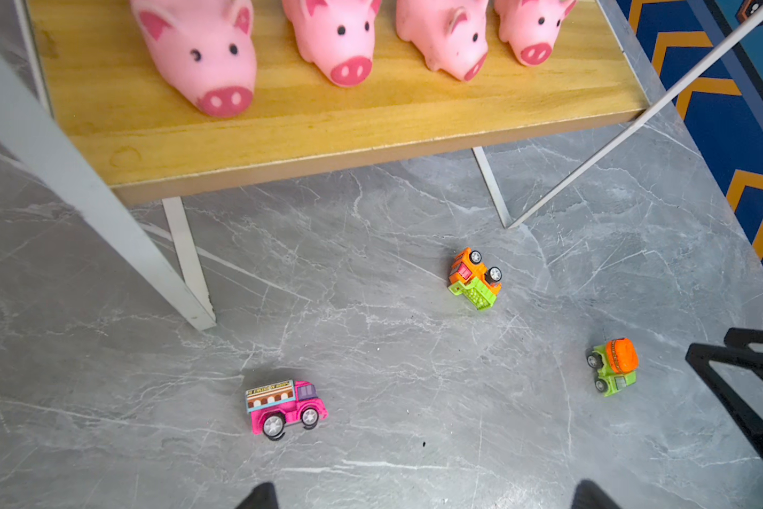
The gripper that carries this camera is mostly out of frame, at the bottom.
Measured only along the gripper's pointing direction, how far away from the fingertips is the orange drum at column 613, row 366? A rough figure will do. Answer in a sentence.
Depth-wise, along the approach, the orange drum at column 613, row 366 lies in front of the fingers by 215 mm.
Left of the end effector or right of it, where's the pink truck at column 286, row 408? Answer in a sentence.
Relative to the end effector, the pink truck at column 286, row 408 falls on the left.
How far in the gripper's pointing direction does the pink truck at column 286, row 408 lie beyond the fingertips? A rough figure will do. Answer in a sentence.
The approach-axis offset between the TCP and the pink truck at column 286, row 408 is 120 mm.
Does the orange drum at column 613, row 366 appear on the left or right relative to the tool tip? Answer in a sentence.
Relative to my fingers, the orange drum at column 613, row 366 is on my right.
